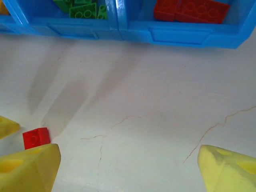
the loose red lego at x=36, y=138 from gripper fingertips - 21.1 cm.
